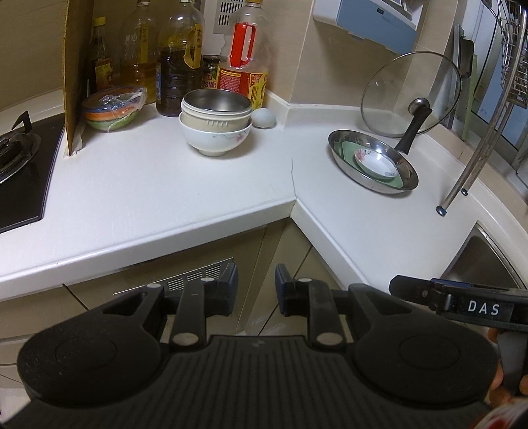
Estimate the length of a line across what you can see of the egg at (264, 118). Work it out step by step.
True size: about 4.8 cm
Edge pixels: (264, 107), (264, 129)
Size in pixels = 129 - 107 = 22 px
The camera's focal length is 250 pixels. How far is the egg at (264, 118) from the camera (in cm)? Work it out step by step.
Depth = focal length * true size / size in pixels = 250 * 4.8 / 22 = 54.5 cm
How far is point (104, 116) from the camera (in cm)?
38.5
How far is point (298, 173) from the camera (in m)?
0.418
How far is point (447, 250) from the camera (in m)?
0.348
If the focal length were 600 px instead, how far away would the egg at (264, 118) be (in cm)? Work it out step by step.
Depth = focal length * true size / size in pixels = 600 * 4.8 / 22 = 130.9 cm
